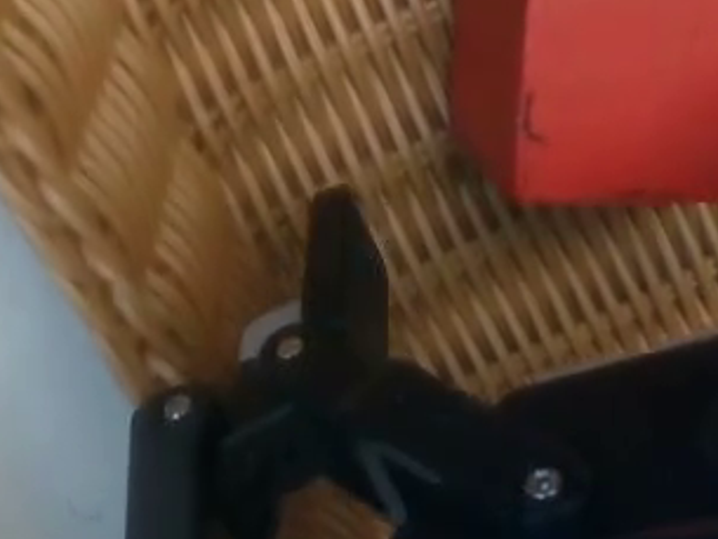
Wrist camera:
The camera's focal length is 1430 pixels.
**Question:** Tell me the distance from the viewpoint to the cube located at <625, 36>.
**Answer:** 0.248 metres

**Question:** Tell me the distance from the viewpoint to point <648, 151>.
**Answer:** 0.255 metres

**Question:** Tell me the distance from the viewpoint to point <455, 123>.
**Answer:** 0.294 metres

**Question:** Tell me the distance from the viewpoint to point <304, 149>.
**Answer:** 0.300 metres

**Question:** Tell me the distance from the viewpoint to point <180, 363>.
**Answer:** 0.262 metres

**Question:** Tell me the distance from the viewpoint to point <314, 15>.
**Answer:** 0.291 metres

